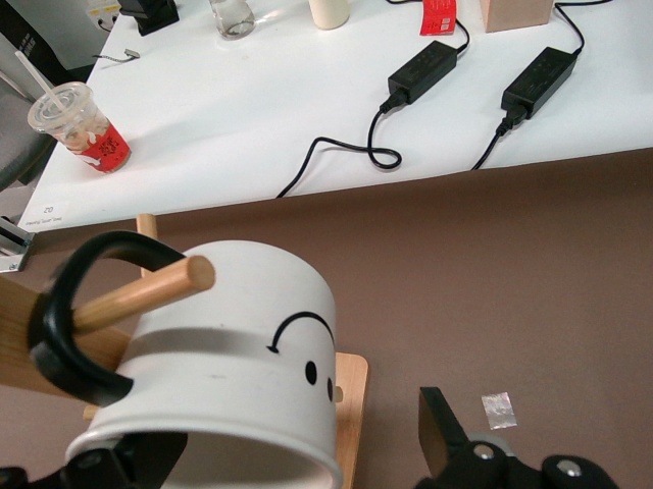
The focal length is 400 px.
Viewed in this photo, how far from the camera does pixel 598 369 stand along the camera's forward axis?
36.4cm

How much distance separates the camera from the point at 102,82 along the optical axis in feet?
2.65

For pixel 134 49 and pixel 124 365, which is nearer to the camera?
pixel 124 365

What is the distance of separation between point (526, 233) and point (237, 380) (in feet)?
1.34

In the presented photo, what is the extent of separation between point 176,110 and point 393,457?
653 mm

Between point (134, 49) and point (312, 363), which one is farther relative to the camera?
point (134, 49)

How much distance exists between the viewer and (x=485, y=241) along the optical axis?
0.45m

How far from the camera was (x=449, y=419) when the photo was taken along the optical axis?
12.4 cm

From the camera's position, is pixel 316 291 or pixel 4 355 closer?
pixel 4 355

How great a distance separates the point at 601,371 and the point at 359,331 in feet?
0.76

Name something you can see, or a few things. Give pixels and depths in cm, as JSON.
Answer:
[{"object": "plastic drink cup", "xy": [78, 126], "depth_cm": 59.2}, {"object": "small scrap", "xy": [499, 410], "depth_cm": 36.5}]

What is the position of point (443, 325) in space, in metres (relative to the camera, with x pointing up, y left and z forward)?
(-0.080, -0.119, 0.415)

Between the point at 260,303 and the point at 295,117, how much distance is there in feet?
1.76

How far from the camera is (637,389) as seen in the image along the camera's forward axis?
35.0 cm

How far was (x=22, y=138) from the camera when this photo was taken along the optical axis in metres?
1.33

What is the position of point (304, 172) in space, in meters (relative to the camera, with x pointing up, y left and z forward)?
(0.110, 0.036, 0.571)

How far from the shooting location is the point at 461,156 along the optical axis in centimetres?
52.8

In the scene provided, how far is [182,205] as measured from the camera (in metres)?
0.59
